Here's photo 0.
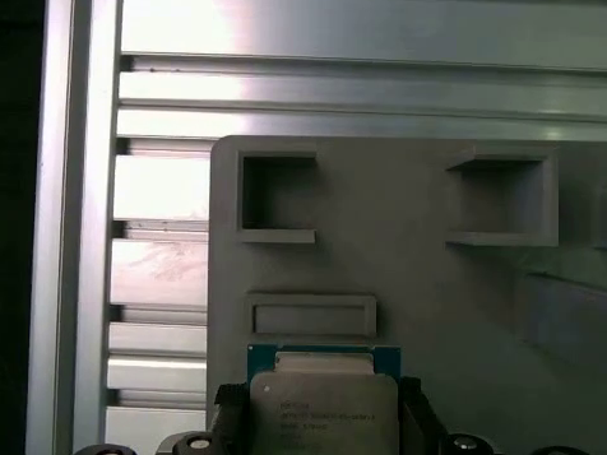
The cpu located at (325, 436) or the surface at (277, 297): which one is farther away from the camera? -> the surface at (277, 297)
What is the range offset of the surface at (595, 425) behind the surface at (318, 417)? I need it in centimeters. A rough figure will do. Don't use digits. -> nine centimetres
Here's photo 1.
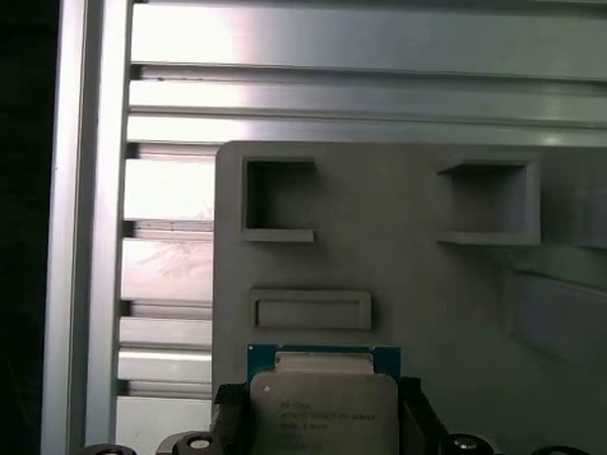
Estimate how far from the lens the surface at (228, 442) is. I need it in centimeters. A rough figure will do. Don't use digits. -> twelve centimetres
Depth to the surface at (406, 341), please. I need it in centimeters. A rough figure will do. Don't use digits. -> twenty-five centimetres
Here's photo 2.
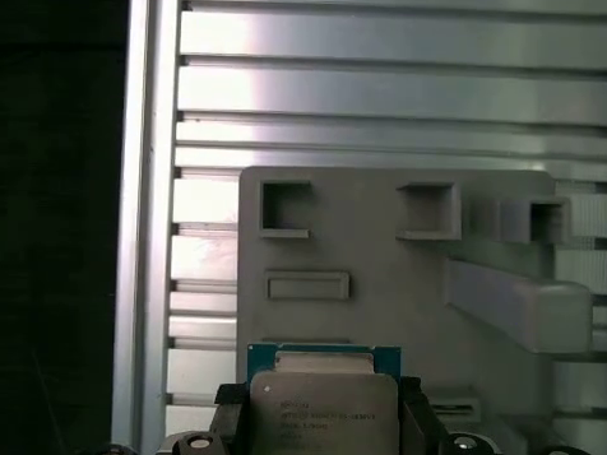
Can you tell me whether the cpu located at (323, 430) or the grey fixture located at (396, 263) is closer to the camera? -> the cpu
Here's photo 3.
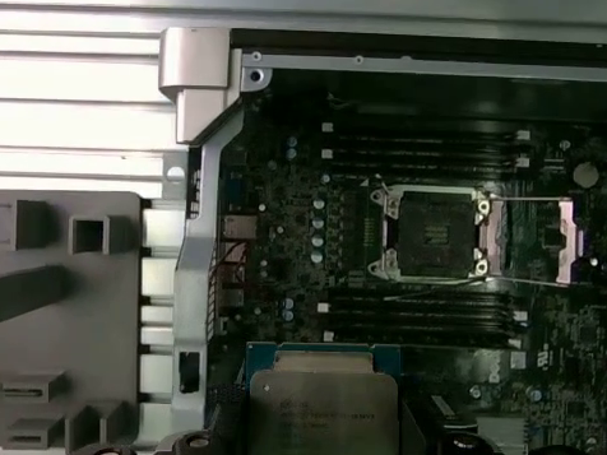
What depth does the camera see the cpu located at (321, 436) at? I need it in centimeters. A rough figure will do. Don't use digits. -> fifteen centimetres
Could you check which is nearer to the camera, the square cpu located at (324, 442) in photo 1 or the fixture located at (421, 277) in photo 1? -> the square cpu
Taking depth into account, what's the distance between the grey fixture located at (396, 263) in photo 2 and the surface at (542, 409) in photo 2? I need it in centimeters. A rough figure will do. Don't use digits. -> fourteen centimetres
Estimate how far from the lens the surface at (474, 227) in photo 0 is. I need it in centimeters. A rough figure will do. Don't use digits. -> twenty-three centimetres
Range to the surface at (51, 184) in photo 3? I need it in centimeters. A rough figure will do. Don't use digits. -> forty-one centimetres
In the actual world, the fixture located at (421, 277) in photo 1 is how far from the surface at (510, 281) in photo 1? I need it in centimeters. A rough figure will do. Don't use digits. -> four centimetres
